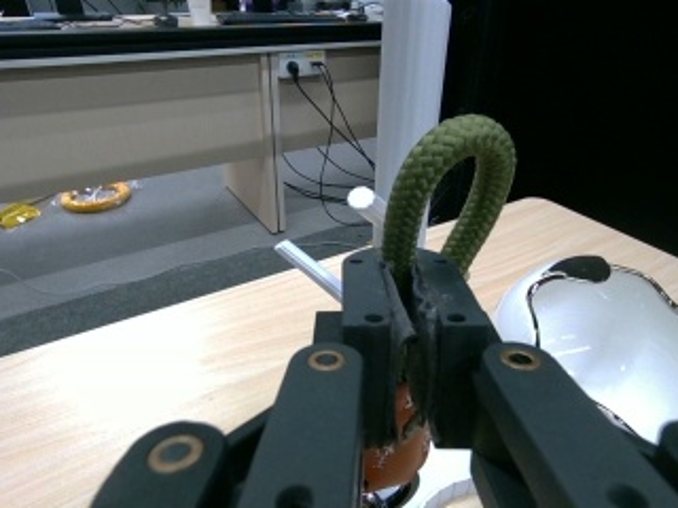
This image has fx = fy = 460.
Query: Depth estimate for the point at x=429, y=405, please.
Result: It's about 3.3 in away.
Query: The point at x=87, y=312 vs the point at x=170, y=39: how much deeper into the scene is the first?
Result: 19.1 in, approximately.
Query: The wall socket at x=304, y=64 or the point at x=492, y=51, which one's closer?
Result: Closer: the point at x=492, y=51
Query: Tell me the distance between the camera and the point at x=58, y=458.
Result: Roughly 11.6 in.
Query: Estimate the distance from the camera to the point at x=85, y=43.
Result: I'd say 33.9 in.
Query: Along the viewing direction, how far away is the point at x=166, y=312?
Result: Somewhere near 16.5 in.
